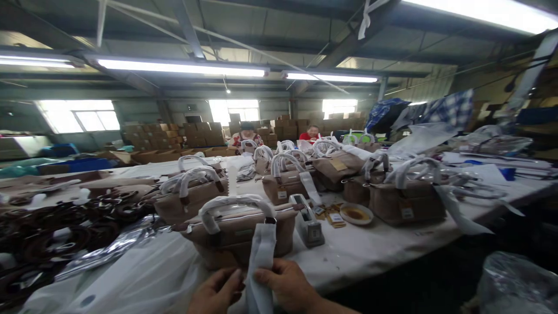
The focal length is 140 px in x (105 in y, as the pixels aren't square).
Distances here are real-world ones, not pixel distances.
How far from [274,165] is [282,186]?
0.453 ft

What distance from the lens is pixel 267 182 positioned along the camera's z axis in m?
0.648

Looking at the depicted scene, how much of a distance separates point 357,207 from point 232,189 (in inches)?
21.49

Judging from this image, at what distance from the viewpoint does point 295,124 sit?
23.507ft

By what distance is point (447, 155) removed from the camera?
1.206 meters

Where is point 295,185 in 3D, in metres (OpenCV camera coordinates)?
(0.093, 0.185, 0.666)

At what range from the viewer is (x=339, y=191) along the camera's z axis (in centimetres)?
76.4

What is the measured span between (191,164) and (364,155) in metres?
1.035

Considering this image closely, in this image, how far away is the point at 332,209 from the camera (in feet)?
1.955

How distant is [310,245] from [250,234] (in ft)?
0.742

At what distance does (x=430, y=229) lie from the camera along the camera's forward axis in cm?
47.5

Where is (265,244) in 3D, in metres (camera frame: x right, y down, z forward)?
(-0.024, 0.252, 0.296)

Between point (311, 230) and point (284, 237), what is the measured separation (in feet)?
0.328

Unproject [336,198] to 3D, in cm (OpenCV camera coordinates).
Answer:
(30.5, 27.4, 68.3)

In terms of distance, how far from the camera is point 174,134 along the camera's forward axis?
21.064 ft

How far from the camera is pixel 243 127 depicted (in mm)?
1812

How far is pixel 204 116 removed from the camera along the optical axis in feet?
22.418
